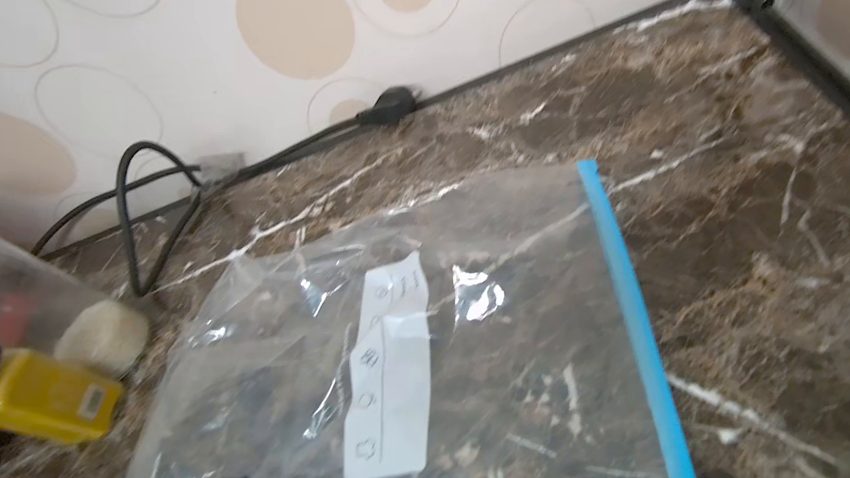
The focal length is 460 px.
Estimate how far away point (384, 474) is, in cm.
26.8
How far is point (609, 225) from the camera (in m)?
0.323
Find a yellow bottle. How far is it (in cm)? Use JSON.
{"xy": [11, 389], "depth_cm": 31.1}
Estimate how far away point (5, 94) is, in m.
0.435
